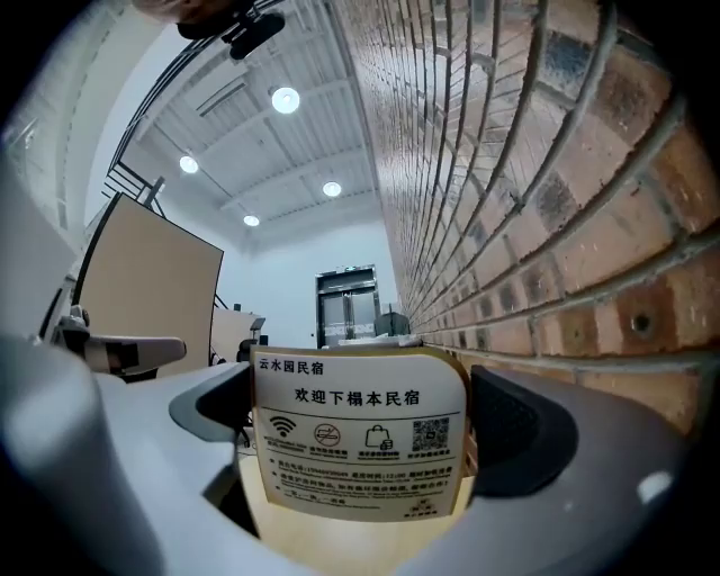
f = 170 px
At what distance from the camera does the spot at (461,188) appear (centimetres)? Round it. 29 cm
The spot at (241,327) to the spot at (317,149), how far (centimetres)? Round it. 491 cm
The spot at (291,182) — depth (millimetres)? 4668 mm
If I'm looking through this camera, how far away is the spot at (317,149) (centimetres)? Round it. 383 cm
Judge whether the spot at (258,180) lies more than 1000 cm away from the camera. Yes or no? no
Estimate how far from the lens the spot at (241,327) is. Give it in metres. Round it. 3.21 m
